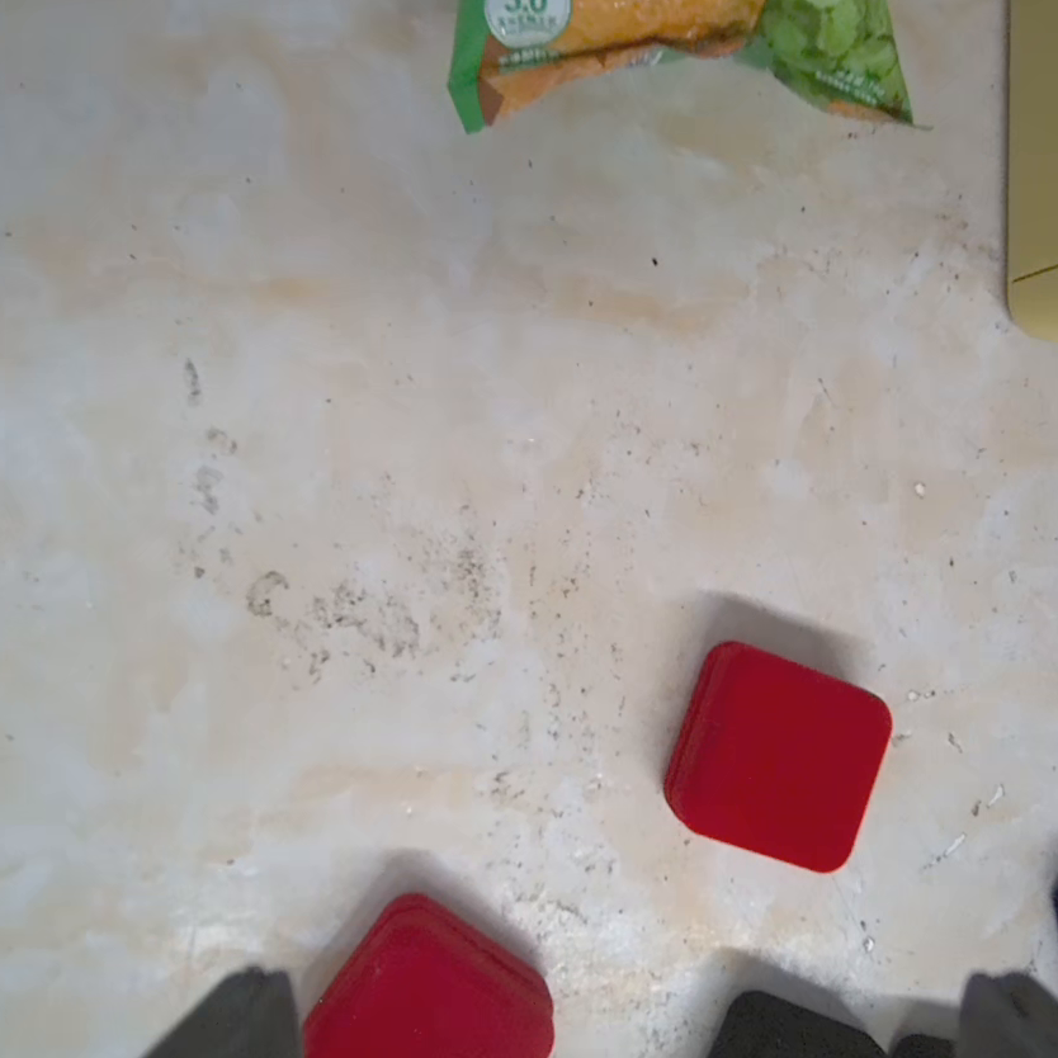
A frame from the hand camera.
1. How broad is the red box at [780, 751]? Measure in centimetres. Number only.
6.1
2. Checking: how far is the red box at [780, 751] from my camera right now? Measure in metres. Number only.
0.249
